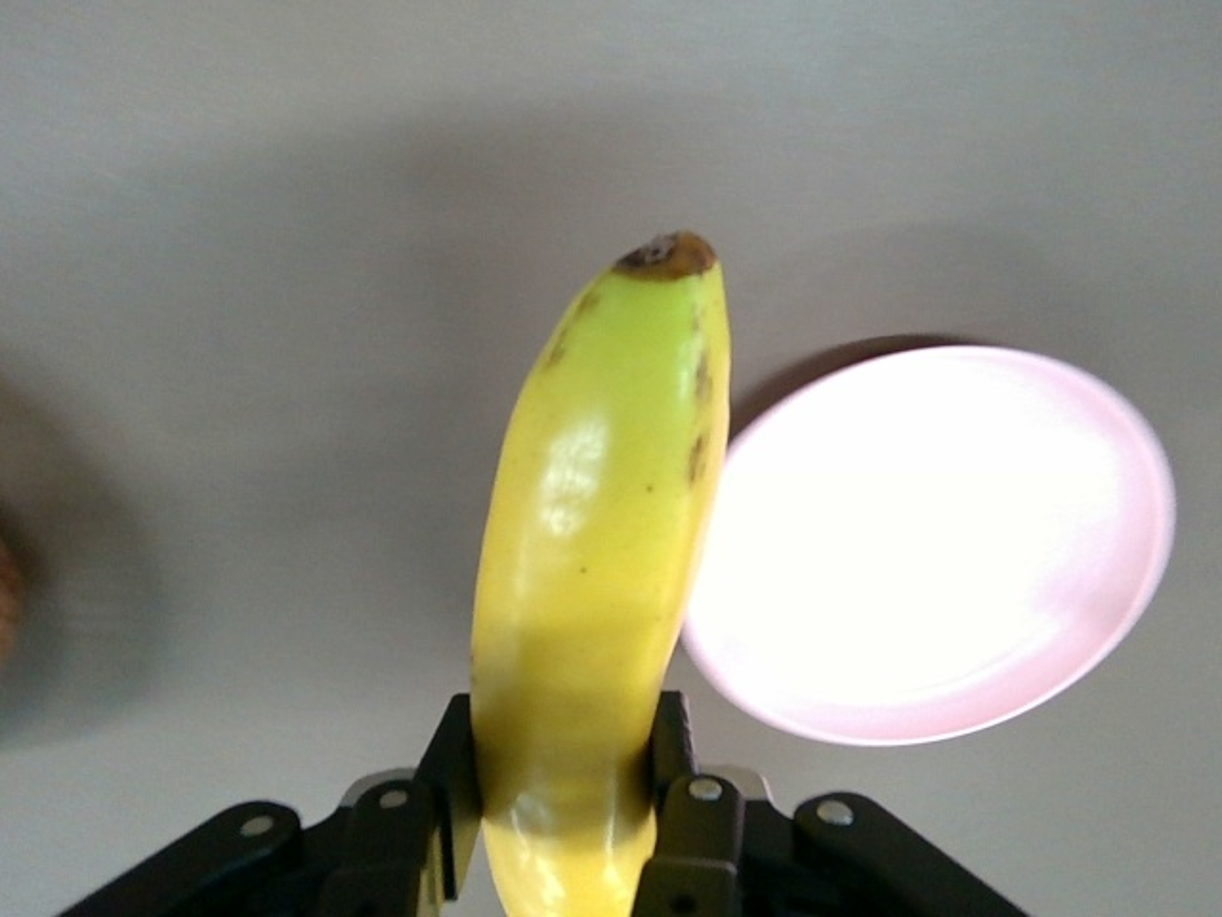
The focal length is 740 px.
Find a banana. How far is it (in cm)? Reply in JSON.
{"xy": [613, 449], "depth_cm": 10.8}
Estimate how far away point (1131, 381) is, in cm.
29.2
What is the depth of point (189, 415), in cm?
30.7
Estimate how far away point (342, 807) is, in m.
0.120
